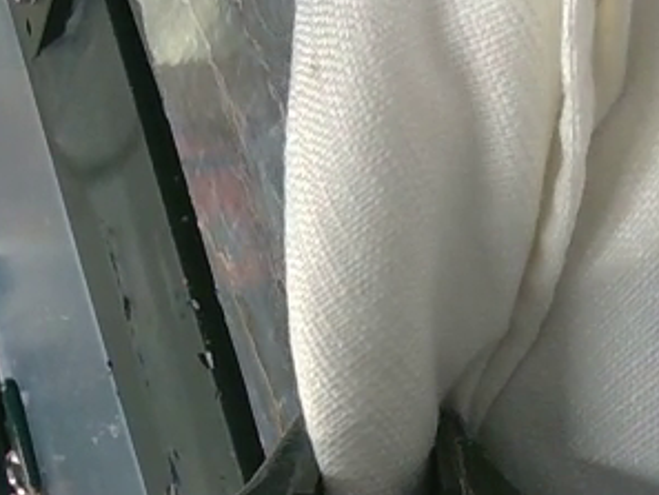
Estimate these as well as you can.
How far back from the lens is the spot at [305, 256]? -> Roughly 11.3 centimetres.
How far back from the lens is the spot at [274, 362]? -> Roughly 22.2 centimetres.
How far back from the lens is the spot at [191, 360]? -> Roughly 28.0 centimetres.
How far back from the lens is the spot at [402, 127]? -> Roughly 10.6 centimetres.
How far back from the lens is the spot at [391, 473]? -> Roughly 11.4 centimetres.
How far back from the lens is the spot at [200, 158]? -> Roughly 23.9 centimetres.
